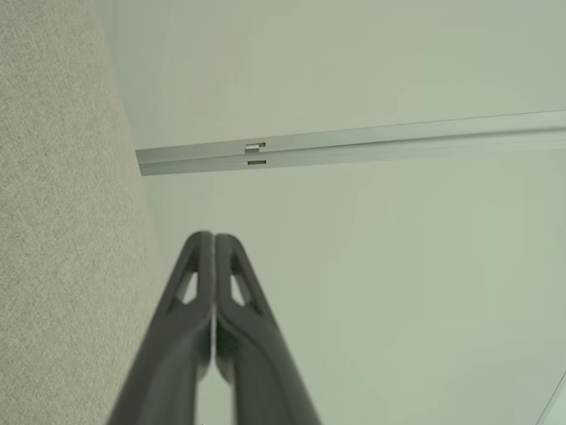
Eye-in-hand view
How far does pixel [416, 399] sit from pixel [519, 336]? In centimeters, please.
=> 28.7 cm or so.
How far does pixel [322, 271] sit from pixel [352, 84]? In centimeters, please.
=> 38.2 cm or so.
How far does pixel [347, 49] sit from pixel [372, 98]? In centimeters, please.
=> 8.9 cm or so.
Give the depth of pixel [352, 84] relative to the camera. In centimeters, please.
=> 71.9 cm, roughly.
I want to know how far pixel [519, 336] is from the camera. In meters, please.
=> 1.051 m.
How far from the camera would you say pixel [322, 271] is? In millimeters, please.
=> 931 mm or so.
